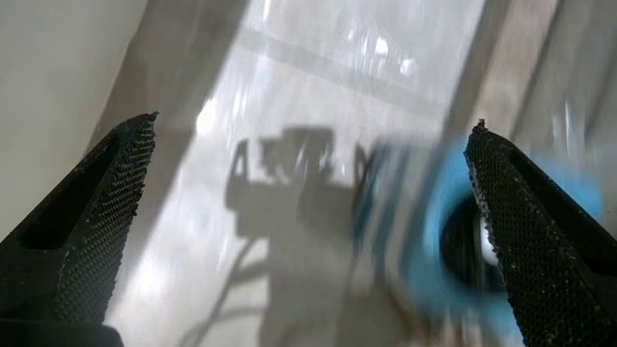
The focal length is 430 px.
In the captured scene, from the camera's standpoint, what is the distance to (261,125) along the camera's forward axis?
39.1cm

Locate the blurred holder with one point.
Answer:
(420,233)

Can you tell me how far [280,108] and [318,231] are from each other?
122 mm

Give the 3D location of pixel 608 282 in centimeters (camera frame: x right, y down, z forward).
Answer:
(5.1, 1.9, 7.8)

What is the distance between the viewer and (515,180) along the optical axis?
0.10m

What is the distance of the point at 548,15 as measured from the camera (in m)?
0.36

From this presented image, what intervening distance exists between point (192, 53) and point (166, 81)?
35 mm

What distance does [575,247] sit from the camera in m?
0.09

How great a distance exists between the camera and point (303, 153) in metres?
0.40

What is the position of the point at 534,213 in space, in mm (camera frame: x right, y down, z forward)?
(46, 8, 92)

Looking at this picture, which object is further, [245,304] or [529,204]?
[245,304]

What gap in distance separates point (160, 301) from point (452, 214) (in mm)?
278

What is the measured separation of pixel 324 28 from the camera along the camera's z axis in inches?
15.18

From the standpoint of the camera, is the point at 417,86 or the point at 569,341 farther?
the point at 417,86

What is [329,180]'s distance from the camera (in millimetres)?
406

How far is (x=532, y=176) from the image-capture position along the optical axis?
10.4 centimetres

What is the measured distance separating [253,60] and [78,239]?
33.1 centimetres

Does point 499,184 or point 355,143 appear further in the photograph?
point 355,143
